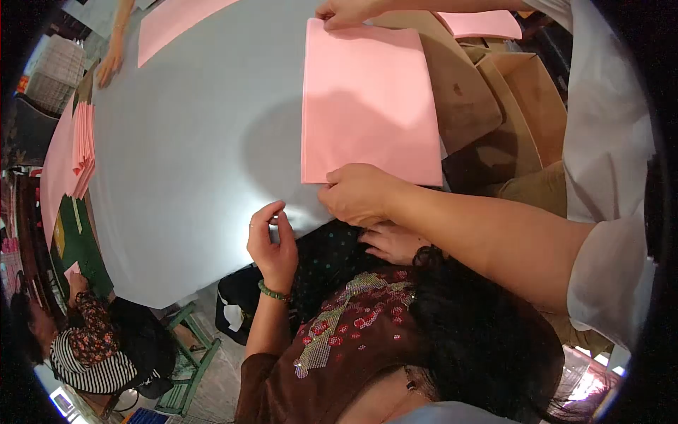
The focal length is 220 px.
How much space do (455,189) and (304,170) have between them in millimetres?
724

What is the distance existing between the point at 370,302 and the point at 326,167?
213 millimetres

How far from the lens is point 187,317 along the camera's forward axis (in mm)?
743

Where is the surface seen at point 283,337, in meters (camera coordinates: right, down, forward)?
(-0.078, 0.217, 0.322)

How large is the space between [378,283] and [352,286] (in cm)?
4.4

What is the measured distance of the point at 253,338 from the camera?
1.086 ft

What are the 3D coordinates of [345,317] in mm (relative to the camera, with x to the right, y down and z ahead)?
(20, 137, 255)

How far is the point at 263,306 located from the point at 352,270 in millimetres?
172

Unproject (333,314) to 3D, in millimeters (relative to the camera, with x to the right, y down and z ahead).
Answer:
(5, 140, 270)

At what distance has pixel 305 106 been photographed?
1.127 feet

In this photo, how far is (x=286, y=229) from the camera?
310 millimetres

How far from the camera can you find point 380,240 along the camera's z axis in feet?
1.162

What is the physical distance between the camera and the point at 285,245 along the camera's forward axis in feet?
0.992

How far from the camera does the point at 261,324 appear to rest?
32.5 centimetres

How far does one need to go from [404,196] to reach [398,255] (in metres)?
0.147

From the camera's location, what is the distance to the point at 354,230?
1.333ft

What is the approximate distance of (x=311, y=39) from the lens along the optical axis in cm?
32.8
